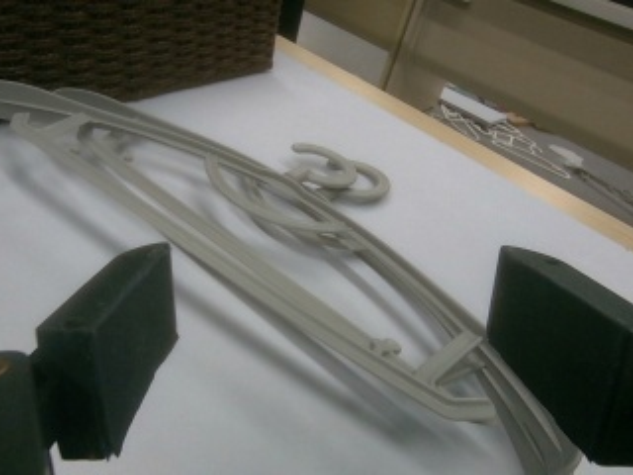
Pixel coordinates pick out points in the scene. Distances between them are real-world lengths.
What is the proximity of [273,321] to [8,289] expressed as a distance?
0.474 feet

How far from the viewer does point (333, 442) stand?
0.668 ft

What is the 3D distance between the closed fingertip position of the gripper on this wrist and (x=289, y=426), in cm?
12.5

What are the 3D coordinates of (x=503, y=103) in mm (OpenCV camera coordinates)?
(687, -493, 1622)

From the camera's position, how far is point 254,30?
18.26 inches

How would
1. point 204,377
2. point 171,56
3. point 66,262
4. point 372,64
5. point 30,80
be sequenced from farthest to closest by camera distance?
point 372,64 > point 171,56 > point 30,80 > point 66,262 > point 204,377

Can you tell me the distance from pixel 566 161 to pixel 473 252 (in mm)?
2210

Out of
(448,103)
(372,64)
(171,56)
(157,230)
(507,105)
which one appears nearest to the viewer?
(157,230)

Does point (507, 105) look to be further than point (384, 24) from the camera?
No

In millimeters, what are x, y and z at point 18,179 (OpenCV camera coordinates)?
(-206, -40, 284)

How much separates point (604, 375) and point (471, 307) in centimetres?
22.8

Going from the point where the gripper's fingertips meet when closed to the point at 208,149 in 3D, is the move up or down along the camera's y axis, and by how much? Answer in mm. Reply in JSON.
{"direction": "up", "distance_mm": 78}

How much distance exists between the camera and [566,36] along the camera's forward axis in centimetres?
140.4

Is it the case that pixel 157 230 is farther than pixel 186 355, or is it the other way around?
pixel 157 230

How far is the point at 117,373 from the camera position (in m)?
0.068

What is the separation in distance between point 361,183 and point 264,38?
0.744 ft

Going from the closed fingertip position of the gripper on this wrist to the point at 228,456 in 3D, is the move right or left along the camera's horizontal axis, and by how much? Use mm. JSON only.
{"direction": "left", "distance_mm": 41}

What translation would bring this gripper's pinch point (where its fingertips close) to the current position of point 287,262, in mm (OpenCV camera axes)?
(-22, 10, 173)

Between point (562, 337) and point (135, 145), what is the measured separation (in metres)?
0.337

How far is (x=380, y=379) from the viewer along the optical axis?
212 mm

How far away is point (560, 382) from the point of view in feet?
0.273

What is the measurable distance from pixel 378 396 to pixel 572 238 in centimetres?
26.3

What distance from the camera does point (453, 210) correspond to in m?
0.378

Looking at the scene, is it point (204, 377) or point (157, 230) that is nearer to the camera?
point (204, 377)

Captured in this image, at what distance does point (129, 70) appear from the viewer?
0.376 meters

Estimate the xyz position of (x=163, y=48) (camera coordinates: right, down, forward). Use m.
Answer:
(-0.143, -0.176, 0.390)

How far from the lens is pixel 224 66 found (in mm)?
458
